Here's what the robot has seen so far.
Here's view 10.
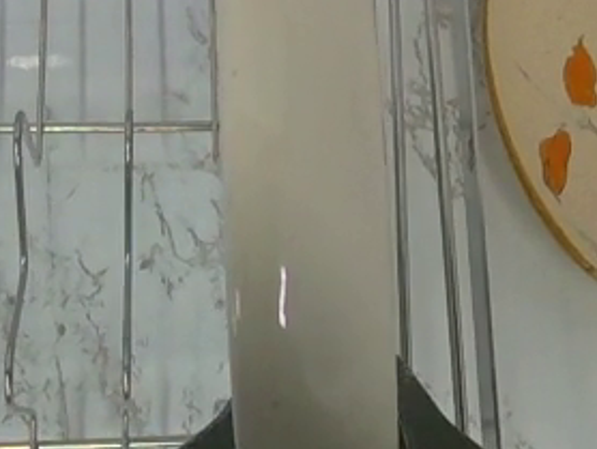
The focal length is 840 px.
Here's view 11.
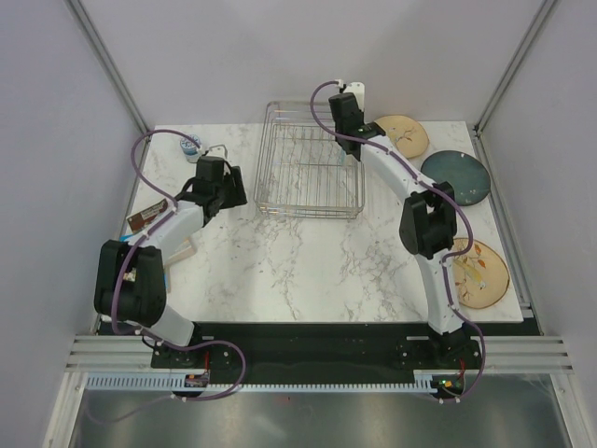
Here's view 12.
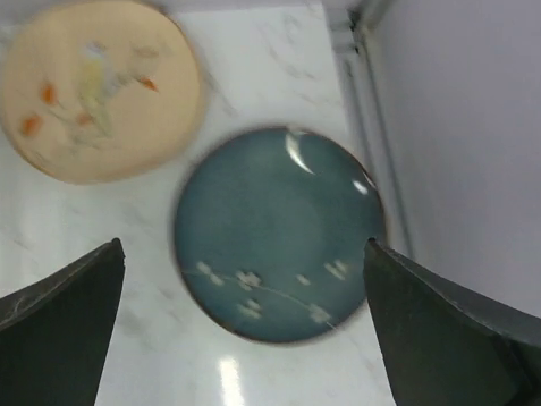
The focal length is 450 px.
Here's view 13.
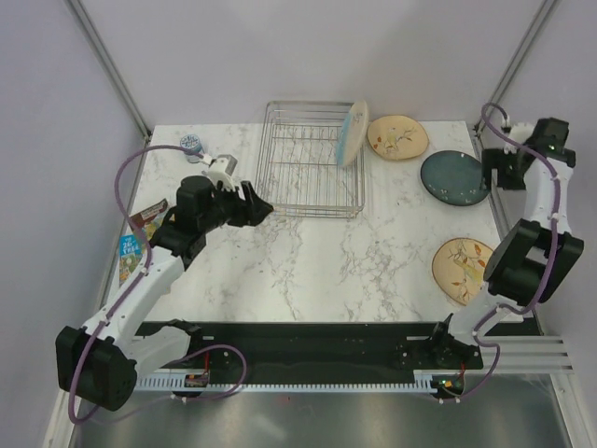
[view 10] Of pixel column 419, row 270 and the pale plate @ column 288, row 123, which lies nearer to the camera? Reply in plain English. The pale plate @ column 288, row 123 is in front.
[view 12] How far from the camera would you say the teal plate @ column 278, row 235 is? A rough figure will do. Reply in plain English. Somewhere near 450 mm.
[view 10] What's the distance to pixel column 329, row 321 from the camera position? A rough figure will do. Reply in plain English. Roughly 81 mm.
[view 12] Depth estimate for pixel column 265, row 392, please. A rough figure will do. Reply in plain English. Close to 425 mm.
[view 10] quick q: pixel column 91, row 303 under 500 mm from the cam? yes
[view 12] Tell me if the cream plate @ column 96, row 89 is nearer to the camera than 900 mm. yes
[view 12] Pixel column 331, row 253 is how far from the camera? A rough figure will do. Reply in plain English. 453 mm.
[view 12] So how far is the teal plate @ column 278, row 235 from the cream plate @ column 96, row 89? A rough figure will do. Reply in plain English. That's roughly 243 mm.
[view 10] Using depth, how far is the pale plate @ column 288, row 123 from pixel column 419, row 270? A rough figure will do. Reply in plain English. That's roughly 242 mm.
